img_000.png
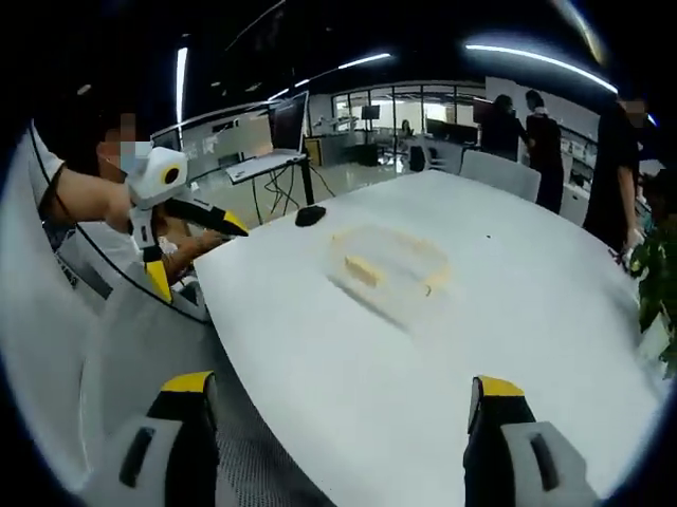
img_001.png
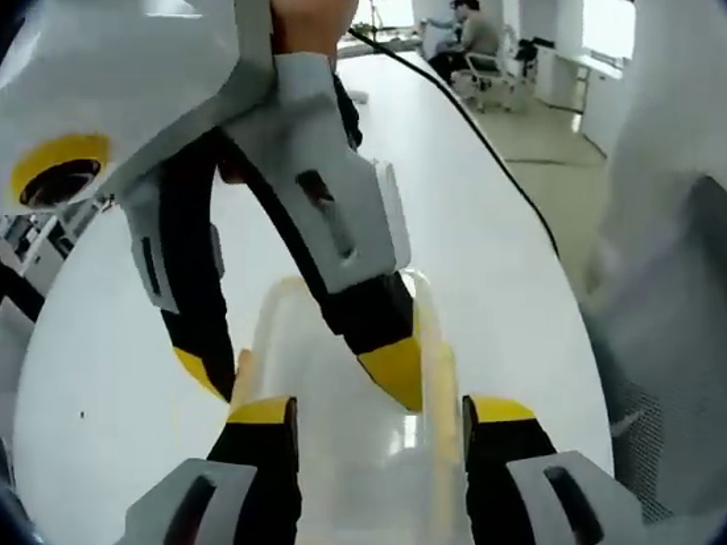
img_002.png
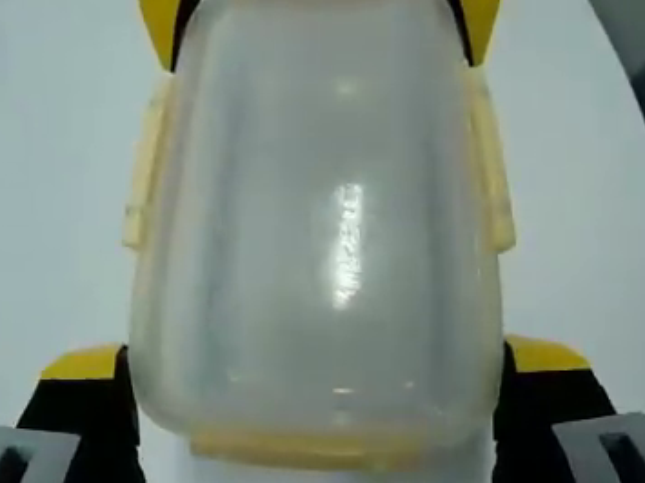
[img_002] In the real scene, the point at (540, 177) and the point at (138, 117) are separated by 23.4 cm, point to point.
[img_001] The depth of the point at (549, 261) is 23.6 cm.
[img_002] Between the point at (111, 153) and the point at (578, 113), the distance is 28.5 cm.
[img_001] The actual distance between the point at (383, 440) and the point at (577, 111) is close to 400.9 cm.
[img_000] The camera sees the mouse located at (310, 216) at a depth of 59.1 cm.
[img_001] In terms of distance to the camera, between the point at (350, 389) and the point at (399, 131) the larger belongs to the point at (399, 131).
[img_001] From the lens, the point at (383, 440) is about 17.0 cm away.
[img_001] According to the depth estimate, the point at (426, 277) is 25.0 cm from the camera.
